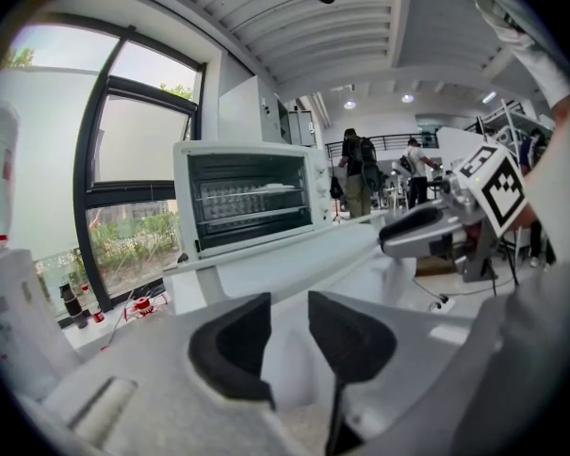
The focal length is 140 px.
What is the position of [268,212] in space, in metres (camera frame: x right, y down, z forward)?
(-0.044, -0.041, 0.371)

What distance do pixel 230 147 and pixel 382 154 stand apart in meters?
8.017

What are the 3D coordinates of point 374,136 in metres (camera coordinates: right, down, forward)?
(4.278, -4.385, 5.386)

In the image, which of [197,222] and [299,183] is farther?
[299,183]

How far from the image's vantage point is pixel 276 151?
1.127 ft

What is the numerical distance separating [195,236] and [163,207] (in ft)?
3.528

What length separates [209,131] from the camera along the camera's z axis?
100.7 cm

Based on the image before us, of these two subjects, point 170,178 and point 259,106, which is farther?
point 170,178

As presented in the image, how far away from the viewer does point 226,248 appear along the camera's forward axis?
0.998 feet

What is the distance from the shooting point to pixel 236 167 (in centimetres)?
38.9

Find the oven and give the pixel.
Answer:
(246, 196)

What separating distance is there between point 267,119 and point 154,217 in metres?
1.142

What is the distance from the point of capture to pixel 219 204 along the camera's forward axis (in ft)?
1.661

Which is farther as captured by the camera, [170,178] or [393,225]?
[170,178]

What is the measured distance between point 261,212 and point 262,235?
5.9 cm

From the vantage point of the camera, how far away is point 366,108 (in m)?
4.991

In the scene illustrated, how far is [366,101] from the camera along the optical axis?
4510 millimetres

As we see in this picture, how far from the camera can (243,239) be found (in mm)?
338
